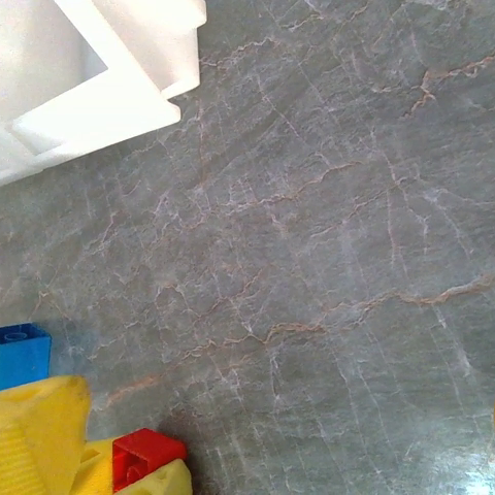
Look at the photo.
With the least rotation, the arm should get the blue plastic brick at (x=13, y=353) off the edge of the image. Should the camera yaw right or left? Right.
If you traced a finger across the picture starting from its right side, would it hit the red lego at (x=141, y=451) after the blue plastic brick at (x=13, y=353)? No.
